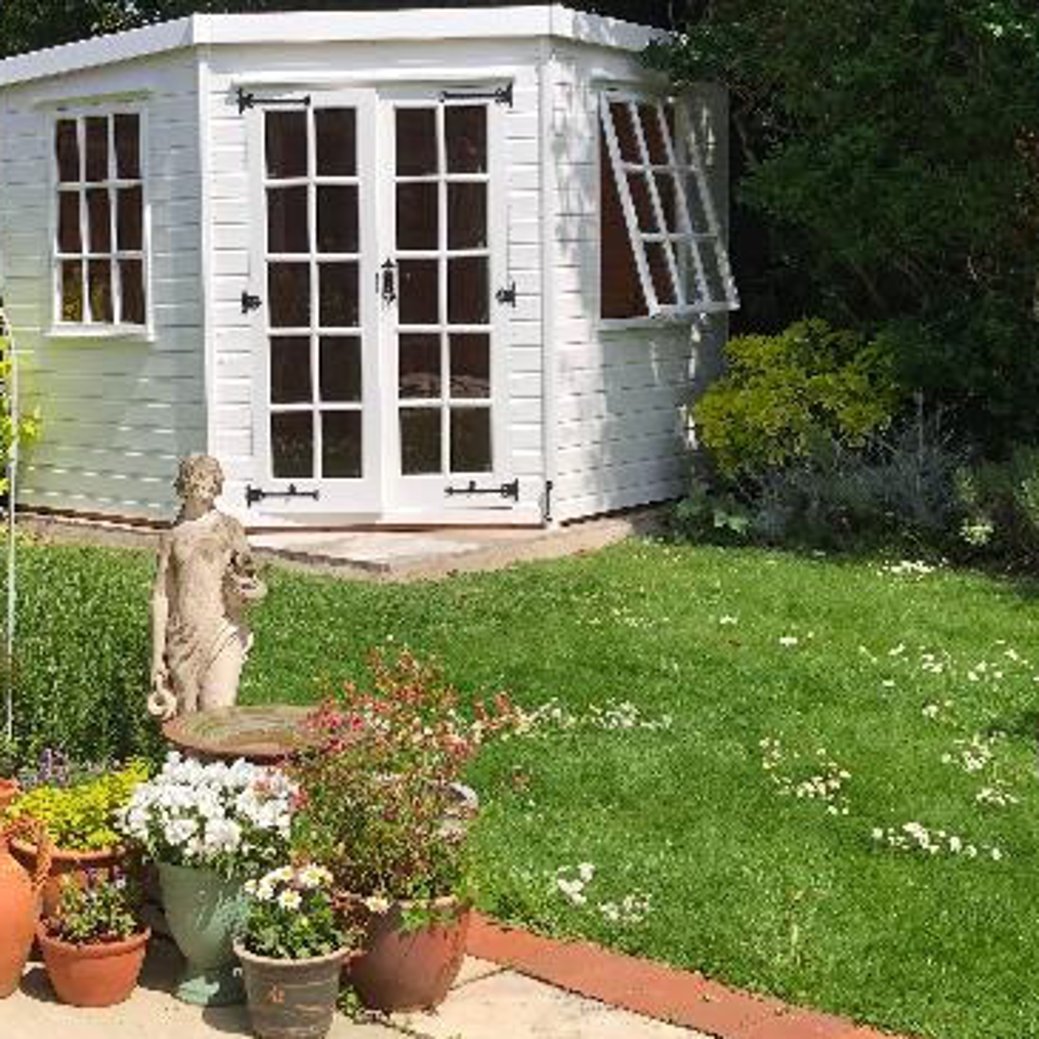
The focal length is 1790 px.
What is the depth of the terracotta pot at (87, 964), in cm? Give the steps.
Edges: (38, 951), (148, 951)
Physical span ≈ 23.8 cm
Apparent span = 148 - 38 = 110 px
Distance = focal length * physical span / apparent span = 1790 * 23.8 / 110 = 387.3 cm
